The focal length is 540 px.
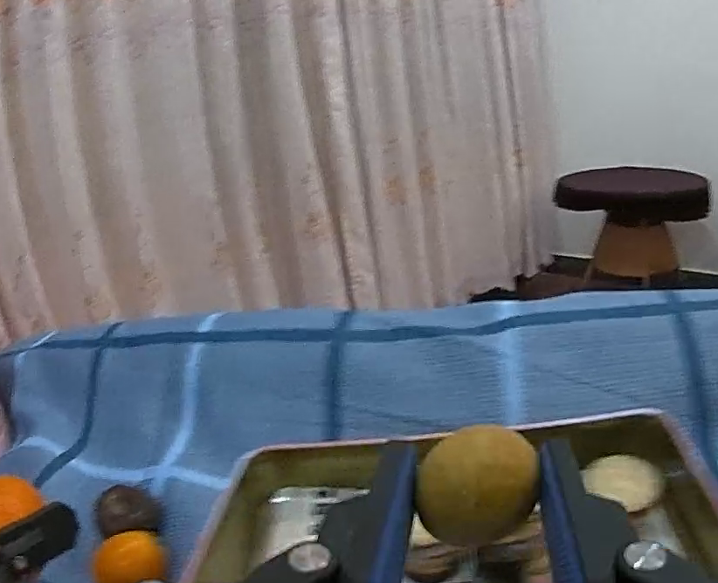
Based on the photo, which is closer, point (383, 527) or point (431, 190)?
point (383, 527)

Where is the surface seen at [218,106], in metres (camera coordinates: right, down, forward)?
(-0.369, -0.464, 1.271)

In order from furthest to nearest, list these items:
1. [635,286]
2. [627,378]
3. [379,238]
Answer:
[635,286] > [379,238] > [627,378]

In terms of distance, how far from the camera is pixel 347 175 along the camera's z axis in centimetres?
153.5

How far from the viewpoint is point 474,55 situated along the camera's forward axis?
195.1cm

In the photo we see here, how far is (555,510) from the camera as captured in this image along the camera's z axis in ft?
0.283

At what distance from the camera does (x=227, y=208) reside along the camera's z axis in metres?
1.347

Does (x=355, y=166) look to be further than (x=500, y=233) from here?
No

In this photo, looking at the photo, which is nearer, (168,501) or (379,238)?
(168,501)

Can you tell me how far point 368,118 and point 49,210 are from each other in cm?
97.2

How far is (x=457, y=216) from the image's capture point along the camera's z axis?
6.643ft

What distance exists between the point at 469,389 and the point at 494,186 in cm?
197.8

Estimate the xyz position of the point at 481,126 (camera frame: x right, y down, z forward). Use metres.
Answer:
(0.470, -0.665, 2.037)

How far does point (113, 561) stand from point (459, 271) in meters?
1.958

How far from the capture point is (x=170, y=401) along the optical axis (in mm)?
354

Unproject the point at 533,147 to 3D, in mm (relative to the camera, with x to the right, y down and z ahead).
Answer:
(771, -665, 2287)

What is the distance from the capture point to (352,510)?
9.2 centimetres

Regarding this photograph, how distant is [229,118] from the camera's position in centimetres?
128.9

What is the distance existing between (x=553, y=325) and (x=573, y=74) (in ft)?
7.759

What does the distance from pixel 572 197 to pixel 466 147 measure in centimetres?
46.0

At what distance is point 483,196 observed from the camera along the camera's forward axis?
6.929 ft

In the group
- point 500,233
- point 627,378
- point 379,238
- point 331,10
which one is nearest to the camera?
point 627,378

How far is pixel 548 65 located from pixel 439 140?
88.4 centimetres
